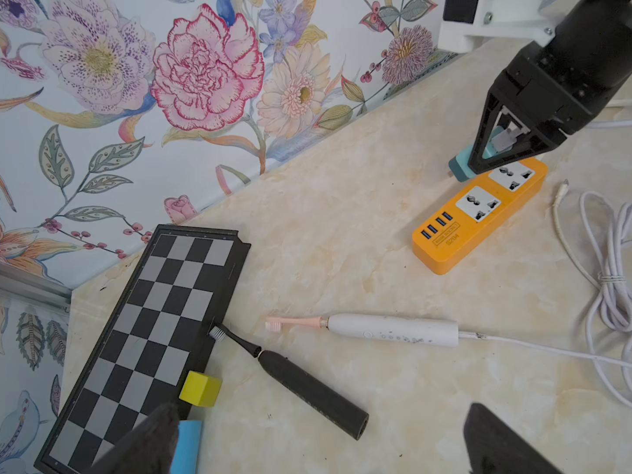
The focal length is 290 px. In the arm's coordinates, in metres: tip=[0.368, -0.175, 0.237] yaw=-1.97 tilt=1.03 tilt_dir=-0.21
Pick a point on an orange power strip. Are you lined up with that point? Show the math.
Orange power strip: at (494, 195)
Spot straight below the gripper: (393, 433)
Offset right in the picture ≈ 0.138 m
Offset up in the picture ≈ 0.208 m
Picture right, in the arm's axes = (cos(yaw), sin(yaw)) = (cos(-1.97), sin(-1.97)) = (-0.389, -0.921)
Picture up, in the arm's axes = (-sin(yaw), cos(yaw)) = (0.921, -0.389)
Move = offset right * picture right + offset up * picture up = 0.138 * (-0.389, -0.921) + 0.208 * (0.921, -0.389) = (0.138, -0.208) m
Goal = tip + move = (0.368, -0.175) + (0.138, -0.208) = (0.506, -0.383) m
Distance to move = sqrt(0.138^2 + (-0.208)^2) = 0.250 m
Lined up (within 0.02 m)? 0.250 >= 0.02, so no
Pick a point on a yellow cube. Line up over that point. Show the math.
Yellow cube: at (200, 392)
Spot straight below the gripper: (393, 433)
Offset right in the picture ≈ -0.205 m
Offset up in the picture ≈ 0.039 m
Picture right, in the arm's axes = (cos(yaw), sin(yaw)) = (cos(-1.97), sin(-1.97)) = (-0.389, -0.921)
Picture up, in the arm's axes = (-sin(yaw), cos(yaw)) = (0.921, -0.389)
Move = offset right * picture right + offset up * picture up = -0.205 * (-0.389, -0.921) + 0.039 * (0.921, -0.389) = (0.116, 0.174) m
Goal = tip + move = (0.368, -0.175) + (0.116, 0.174) = (0.484, -0.001) m
Distance to move = sqrt(0.116^2 + 0.174^2) = 0.209 m
Already lined up (within 0.02 m)? 0.209 >= 0.02, so no
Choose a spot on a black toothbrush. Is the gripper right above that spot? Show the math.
Black toothbrush: at (319, 396)
Spot straight below the gripper: (393, 433)
Offset right in the picture ≈ -0.067 m
Offset up in the picture ≈ 0.031 m
Picture right, in the arm's axes = (cos(yaw), sin(yaw)) = (cos(-1.97), sin(-1.97)) = (-0.389, -0.921)
Picture up, in the arm's axes = (-sin(yaw), cos(yaw)) = (0.921, -0.389)
Move = offset right * picture right + offset up * picture up = -0.067 * (-0.389, -0.921) + 0.031 * (0.921, -0.389) = (0.055, 0.050) m
Goal = tip + move = (0.368, -0.175) + (0.055, 0.050) = (0.423, -0.125) m
Distance to move = sqrt(0.055^2 + 0.050^2) = 0.074 m
Lined up (within 0.02 m)? 0.074 >= 0.02, so no
